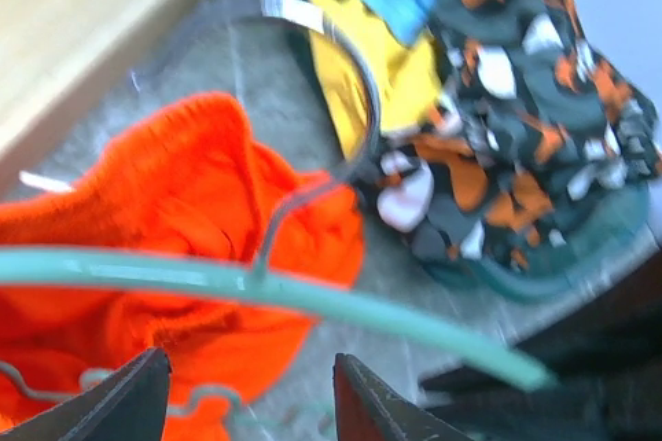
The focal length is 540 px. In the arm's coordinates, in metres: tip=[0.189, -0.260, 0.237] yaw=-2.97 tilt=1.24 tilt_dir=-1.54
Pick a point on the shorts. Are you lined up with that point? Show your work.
Shorts: at (153, 201)
Spot straight below the gripper: (130, 430)
Gap right in the image ≈ -0.010 m (measured parallel to the ground, though from here the point appears right of the landing spot)
Gap up in the image ≈ 0.124 m
Image right, in the arm's axes = (cos(yaw), sin(yaw)) = (cos(-2.97), sin(-2.97)) = (-0.985, -0.171)
Image up, in the arm's axes = (-sin(yaw), cos(yaw)) = (0.171, -0.985)
Move = gap right * image right + gap up * image up = -0.010 * (-0.985, -0.171) + 0.124 * (0.171, -0.985) = (0.031, -0.120) m
Goal = tip + move = (0.189, -0.260) + (0.031, -0.120) = (0.220, -0.380) m
Distance to move = sqrt(0.031^2 + (-0.120)^2) = 0.124 m
Lined up (within 0.02 m)? 0.124 >= 0.02, so no
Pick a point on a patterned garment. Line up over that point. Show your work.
Patterned garment: at (522, 120)
Spot straight below the gripper: (130, 430)
Gap right in the image ≈ 0.181 m
Gap up in the image ≈ 0.171 m
Image right, in the arm's axes = (cos(yaw), sin(yaw)) = (cos(-2.97), sin(-2.97)) = (-0.985, -0.171)
Image up, in the arm's axes = (-sin(yaw), cos(yaw)) = (0.171, -0.985)
Move = gap right * image right + gap up * image up = 0.181 * (-0.985, -0.171) + 0.171 * (0.171, -0.985) = (-0.149, -0.199) m
Goal = tip + move = (0.189, -0.260) + (-0.149, -0.199) = (0.040, -0.459) m
Distance to move = sqrt((-0.149)^2 + (-0.199)^2) = 0.249 m
Lined up to begin with (within 0.02 m)? 0.249 >= 0.02, so no
